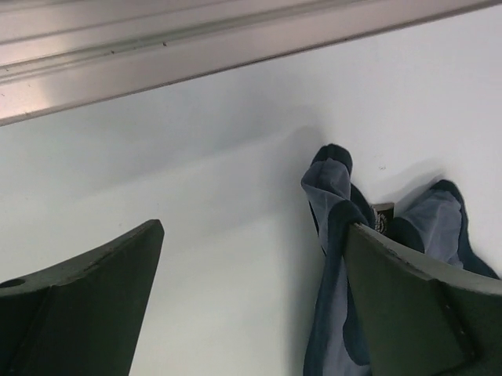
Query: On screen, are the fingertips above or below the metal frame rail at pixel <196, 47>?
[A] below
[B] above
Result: A
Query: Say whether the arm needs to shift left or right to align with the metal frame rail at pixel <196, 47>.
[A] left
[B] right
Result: A
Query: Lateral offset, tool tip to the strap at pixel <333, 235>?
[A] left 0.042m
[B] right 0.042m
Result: B
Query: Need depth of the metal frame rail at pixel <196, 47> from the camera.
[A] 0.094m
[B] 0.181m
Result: B
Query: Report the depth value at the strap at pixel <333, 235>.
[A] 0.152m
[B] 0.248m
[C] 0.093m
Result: A
